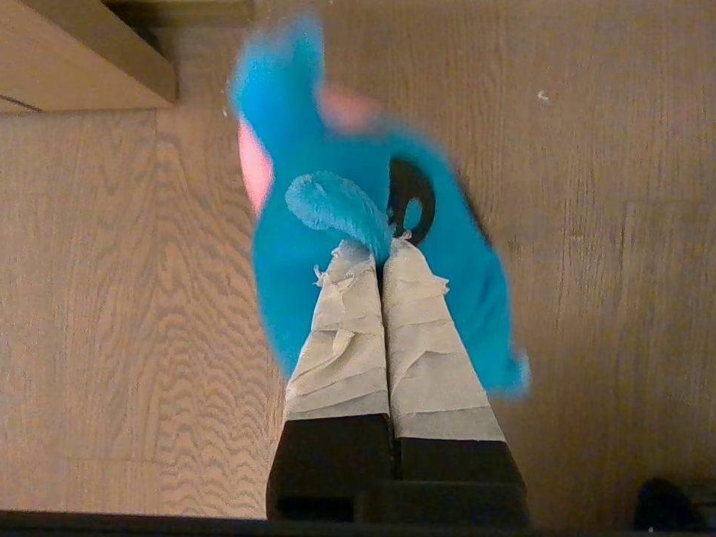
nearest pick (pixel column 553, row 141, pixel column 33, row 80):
pixel column 33, row 80
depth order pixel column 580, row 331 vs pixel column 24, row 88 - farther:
pixel column 580, row 331
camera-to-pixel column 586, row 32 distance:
53.2cm
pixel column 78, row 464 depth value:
56.5cm
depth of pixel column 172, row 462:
56.5cm
